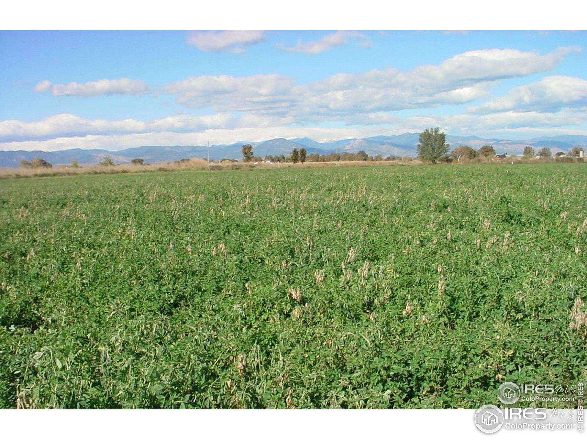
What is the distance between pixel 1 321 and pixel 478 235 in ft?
32.4

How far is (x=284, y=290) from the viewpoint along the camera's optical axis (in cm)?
740

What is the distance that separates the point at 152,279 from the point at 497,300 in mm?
5889

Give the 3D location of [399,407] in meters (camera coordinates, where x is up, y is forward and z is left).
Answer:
(-1.98, 4.73, -1.12)

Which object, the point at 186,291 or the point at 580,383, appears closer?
the point at 580,383

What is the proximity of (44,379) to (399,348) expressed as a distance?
4.10 metres

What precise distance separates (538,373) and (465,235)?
6240mm

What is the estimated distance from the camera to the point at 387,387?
4.85 metres

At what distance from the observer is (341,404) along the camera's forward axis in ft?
15.6

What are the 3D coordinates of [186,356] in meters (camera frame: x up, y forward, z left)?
(-1.61, 5.28, 1.26)

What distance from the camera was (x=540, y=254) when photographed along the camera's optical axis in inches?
347

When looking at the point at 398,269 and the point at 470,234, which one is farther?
the point at 470,234

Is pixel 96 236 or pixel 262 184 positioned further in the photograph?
pixel 262 184

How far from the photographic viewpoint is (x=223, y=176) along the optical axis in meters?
38.0

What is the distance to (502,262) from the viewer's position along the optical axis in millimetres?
8406

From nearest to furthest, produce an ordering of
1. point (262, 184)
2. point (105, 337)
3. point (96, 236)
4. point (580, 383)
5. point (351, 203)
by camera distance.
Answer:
point (580, 383) → point (105, 337) → point (96, 236) → point (351, 203) → point (262, 184)

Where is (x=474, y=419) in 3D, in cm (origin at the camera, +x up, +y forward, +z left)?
(-192, 429, -173)

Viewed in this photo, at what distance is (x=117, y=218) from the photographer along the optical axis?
14242mm

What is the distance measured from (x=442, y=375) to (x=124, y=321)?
14.5ft

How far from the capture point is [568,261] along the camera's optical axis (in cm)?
820

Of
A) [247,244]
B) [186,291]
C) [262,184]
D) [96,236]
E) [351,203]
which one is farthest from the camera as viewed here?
[262,184]

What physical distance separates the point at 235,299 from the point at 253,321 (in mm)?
838

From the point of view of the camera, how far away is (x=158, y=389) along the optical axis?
4562 mm
